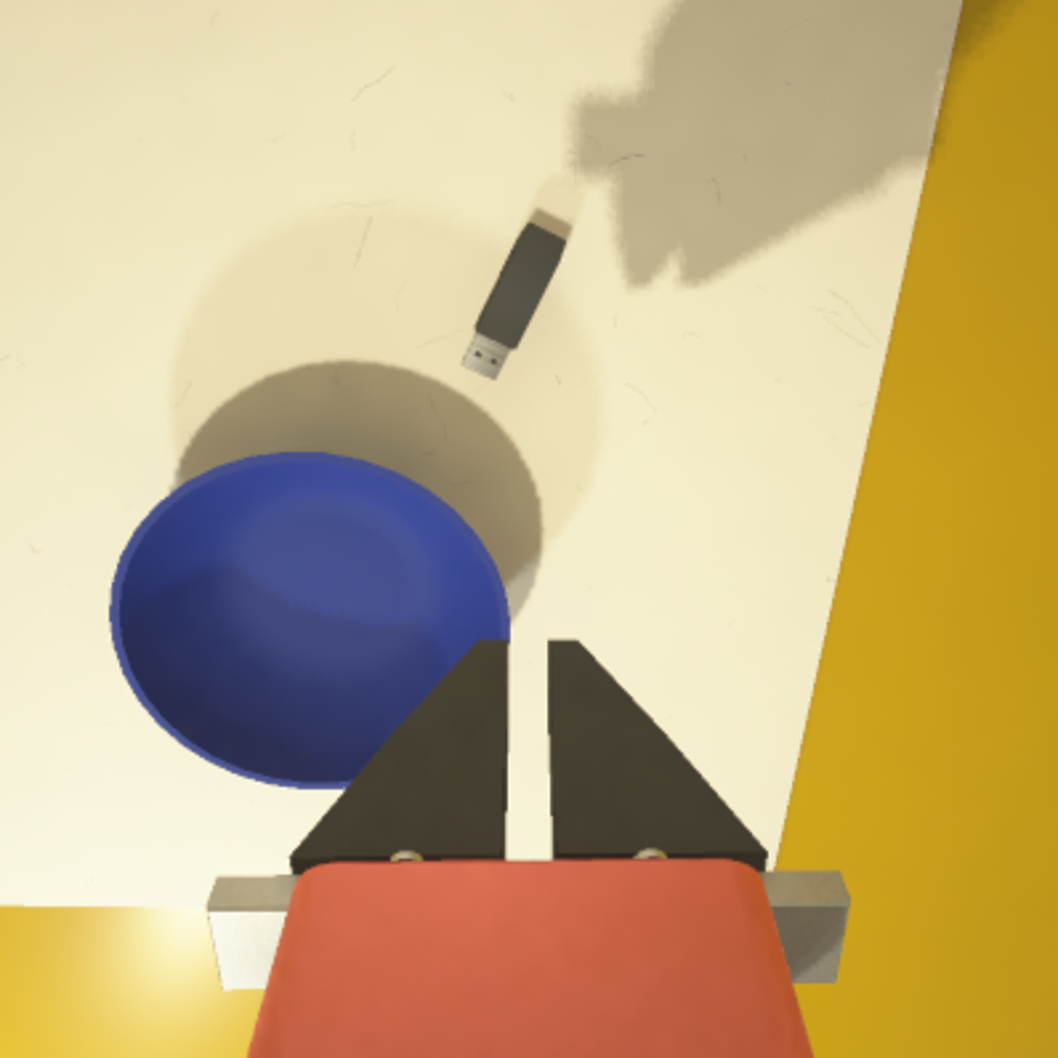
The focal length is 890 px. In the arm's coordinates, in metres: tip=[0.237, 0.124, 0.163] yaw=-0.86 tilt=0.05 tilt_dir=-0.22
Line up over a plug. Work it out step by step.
Plug: at (514, 299)
Going straight down, the gripper lands at: (513, 456)
Error right in the image: about 0.001 m
Error up in the image: about 0.055 m
Image right, in the arm's axes = (cos(yaw), sin(yaw)) = (cos(-0.86), sin(-0.86)) = (0.652, -0.758)
Image up, in the arm's axes = (-sin(yaw), cos(yaw)) = (0.758, 0.652)
Move = error right * image right + error up * image up = 0.001 * (0.652, -0.758) + 0.055 * (0.758, 0.652) = (0.042, 0.035) m
New position = tip + move = (0.237, 0.124) + (0.042, 0.035) = (0.279, 0.159) m
Distance to move = sqrt(0.042^2 + 0.035^2) = 0.055 m
Lined up already (within 0.02 m)? 0.055 >= 0.02, so no
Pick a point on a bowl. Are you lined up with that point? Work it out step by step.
Bowl: at (299, 612)
Going straight down, the gripper lands at: (513, 456)
Error right in the image: about -0.075 m
Error up in the image: about -0.055 m
Image right, in the arm's axes = (cos(yaw), sin(yaw)) = (cos(-0.86), sin(-0.86)) = (0.652, -0.758)
Image up, in the arm's axes = (-sin(yaw), cos(yaw)) = (0.758, 0.652)
Move = error right * image right + error up * image up = -0.075 * (0.652, -0.758) + (-0.055) * (0.758, 0.652) = (-0.091, 0.021) m
New position = tip + move = (0.237, 0.124) + (-0.091, 0.021) = (0.146, 0.145) m
Distance to move = sqrt((-0.091)^2 + 0.021^2) = 0.093 m
Lined up (within 0.02 m)? 0.093 >= 0.02, so no
